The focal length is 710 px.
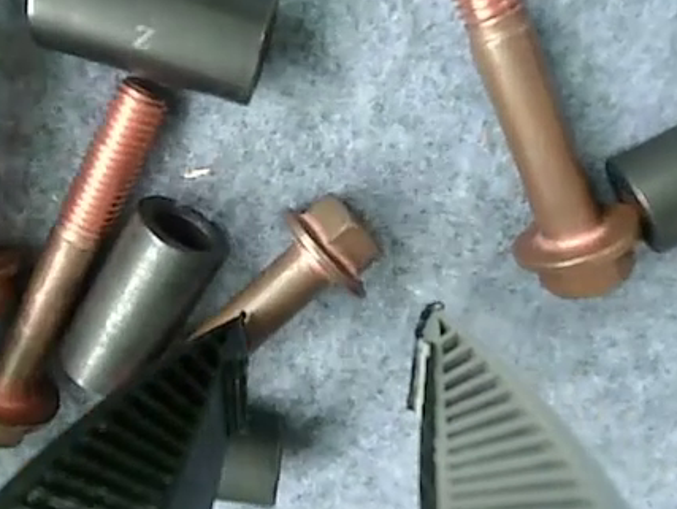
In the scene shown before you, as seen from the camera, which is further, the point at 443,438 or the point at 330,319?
the point at 330,319

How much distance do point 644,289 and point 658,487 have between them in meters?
0.049

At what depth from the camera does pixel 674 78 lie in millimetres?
121

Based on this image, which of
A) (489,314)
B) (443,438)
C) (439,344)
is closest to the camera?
(443,438)

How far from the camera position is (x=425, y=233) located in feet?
0.433

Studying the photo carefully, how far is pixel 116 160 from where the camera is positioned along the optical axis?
11.7 cm

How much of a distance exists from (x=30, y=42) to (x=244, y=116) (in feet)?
0.123

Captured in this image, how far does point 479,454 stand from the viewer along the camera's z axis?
0.094 meters

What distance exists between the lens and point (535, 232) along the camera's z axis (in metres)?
0.125

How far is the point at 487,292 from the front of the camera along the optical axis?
13.7cm

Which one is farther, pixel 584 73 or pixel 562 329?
pixel 562 329

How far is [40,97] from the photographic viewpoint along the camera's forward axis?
119 millimetres

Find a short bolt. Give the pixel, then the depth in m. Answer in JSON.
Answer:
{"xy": [316, 251], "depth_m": 0.121}

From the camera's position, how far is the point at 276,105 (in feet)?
0.396

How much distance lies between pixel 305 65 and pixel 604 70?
49 mm

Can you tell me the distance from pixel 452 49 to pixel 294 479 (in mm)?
95

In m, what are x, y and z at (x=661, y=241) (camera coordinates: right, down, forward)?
(0.051, -0.002, 0.119)

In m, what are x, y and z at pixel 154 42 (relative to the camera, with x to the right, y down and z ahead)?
(-0.027, -0.031, 0.101)
